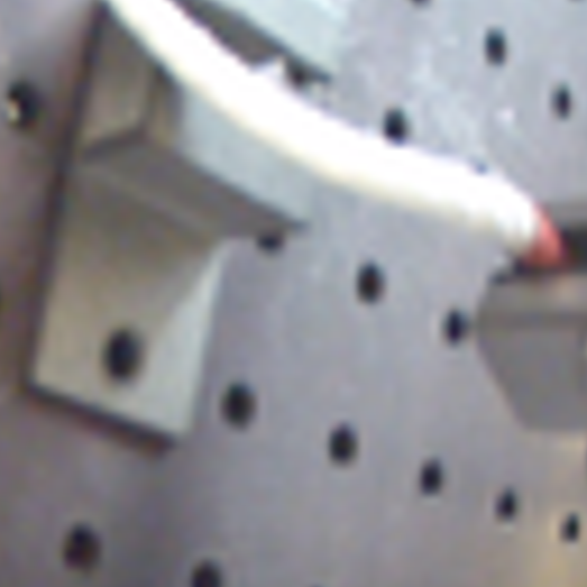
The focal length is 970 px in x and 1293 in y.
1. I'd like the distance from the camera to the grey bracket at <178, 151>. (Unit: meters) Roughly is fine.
Roughly 0.14 m from the viewpoint.
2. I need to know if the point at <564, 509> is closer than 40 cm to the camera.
Yes.
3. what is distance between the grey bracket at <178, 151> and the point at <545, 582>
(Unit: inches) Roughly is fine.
They're about 5 in apart.
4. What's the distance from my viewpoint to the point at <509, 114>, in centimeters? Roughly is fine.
21 cm.
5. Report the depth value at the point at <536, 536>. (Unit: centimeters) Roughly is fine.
22 cm, roughly.
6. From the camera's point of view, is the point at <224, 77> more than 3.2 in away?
Yes.
